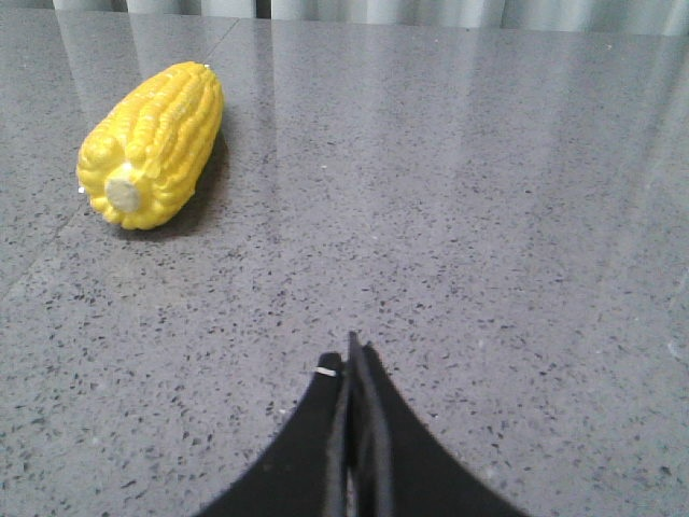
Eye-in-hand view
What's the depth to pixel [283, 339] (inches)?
around 7.7 in
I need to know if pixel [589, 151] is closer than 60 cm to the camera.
yes
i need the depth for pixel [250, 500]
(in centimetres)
around 6.4 cm
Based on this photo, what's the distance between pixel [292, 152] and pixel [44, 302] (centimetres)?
around 17.1 cm
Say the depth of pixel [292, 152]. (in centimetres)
around 33.3 cm
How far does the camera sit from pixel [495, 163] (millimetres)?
around 330 mm
